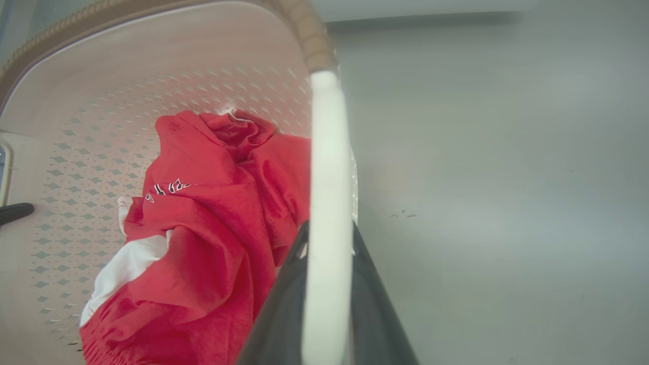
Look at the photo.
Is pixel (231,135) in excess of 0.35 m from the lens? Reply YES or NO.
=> NO.
